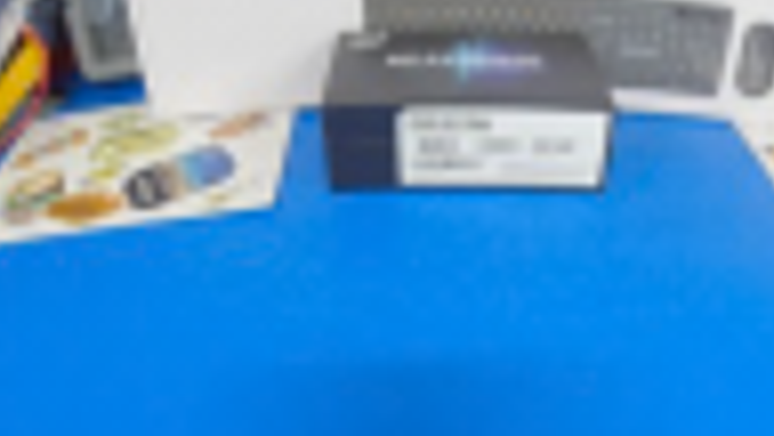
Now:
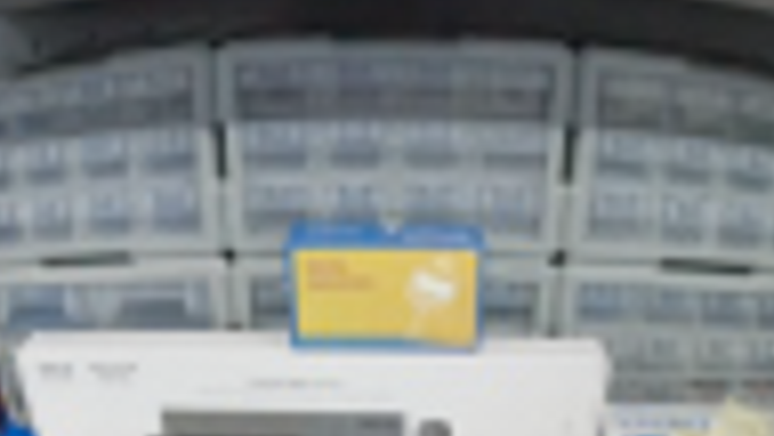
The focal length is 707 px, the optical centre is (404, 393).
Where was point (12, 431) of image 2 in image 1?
[87, 92]
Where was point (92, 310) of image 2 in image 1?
out of view
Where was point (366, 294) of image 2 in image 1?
out of view
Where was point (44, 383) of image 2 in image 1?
out of view
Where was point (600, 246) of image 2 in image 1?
out of view
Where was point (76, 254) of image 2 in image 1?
out of view
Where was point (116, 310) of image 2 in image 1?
out of view
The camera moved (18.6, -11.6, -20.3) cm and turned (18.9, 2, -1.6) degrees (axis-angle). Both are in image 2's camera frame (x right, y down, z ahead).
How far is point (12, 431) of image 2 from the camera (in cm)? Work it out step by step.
Same point in image 1: (87, 92)
Lens distortion: too large to triangulate
Estimated depth ~ 70.7 cm
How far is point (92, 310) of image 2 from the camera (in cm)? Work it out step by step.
Same point in image 1: out of view, so can't triangulate
Estimated depth ~ 62.7 cm
